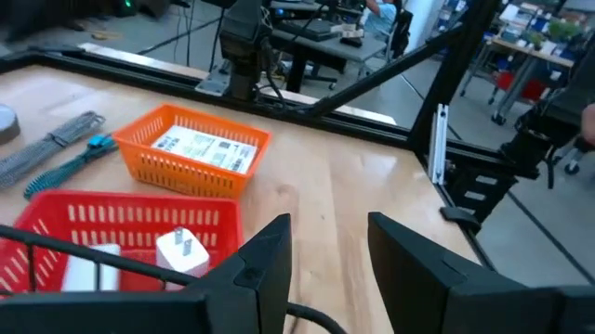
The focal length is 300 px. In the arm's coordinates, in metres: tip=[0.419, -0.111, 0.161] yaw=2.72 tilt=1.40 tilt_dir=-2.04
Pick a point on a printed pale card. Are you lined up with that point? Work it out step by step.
Printed pale card: pixel (205, 147)
Where the gripper would land if it went straight down: below the image
Error right in the image ≈ -0.100 m
Error up in the image ≈ 0.251 m
Image right, in the arm's axes = (cos(yaw), sin(yaw)) = (cos(2.72), sin(2.72)) = (-0.912, 0.409)
Image up, in the arm's axes = (-sin(yaw), cos(yaw)) = (-0.409, -0.912)
Move = error right × image right + error up × image up = -0.100 × (-0.912, 0.409) + 0.251 × (-0.409, -0.912) = (-0.011, -0.270) m
Target = tip + move = (0.419, -0.111) + (-0.011, -0.270) = (0.408, -0.381) m
Distance to move = √((-0.011)² + (-0.270)²) = 0.270 m
Lined up (within 0.02 m)? 0.270 ≥ 0.02, so no
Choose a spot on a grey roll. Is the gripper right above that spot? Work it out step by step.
Grey roll: pixel (5, 121)
Where the gripper would land if it went straight down: below the image
Error right in the image ≈ -0.333 m
Error up in the image ≈ 0.247 m
Image right, in the arm's axes = (cos(yaw), sin(yaw)) = (cos(2.72), sin(2.72)) = (-0.912, 0.409)
Image up, in the arm's axes = (-sin(yaw), cos(yaw)) = (-0.409, -0.912)
Move = error right × image right + error up × image up = -0.333 × (-0.912, 0.409) + 0.247 × (-0.409, -0.912) = (0.203, -0.361) m
Target = tip + move = (0.419, -0.111) + (0.203, -0.361) = (0.622, -0.472) m
Distance to move = √(0.203² + (-0.361)²) = 0.414 m
Lined up (within 0.02 m)? 0.414 ≥ 0.02, so no
